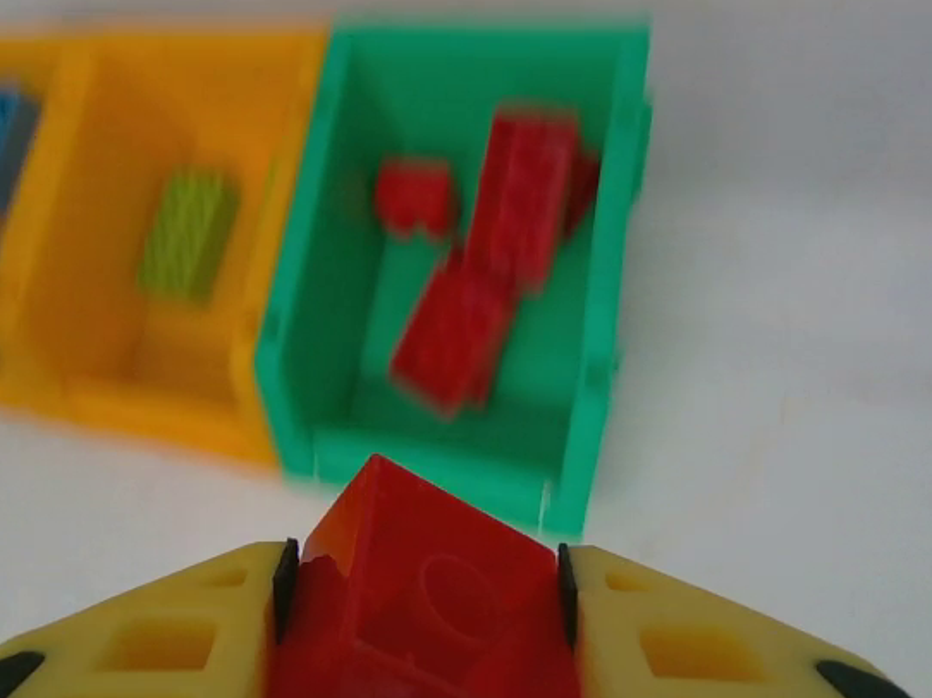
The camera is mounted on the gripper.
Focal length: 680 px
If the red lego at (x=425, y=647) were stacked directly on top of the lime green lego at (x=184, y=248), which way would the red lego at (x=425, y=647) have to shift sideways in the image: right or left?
left

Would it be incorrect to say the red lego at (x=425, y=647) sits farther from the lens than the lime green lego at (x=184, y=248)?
yes

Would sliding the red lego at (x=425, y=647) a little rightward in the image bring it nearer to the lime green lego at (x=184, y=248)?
no

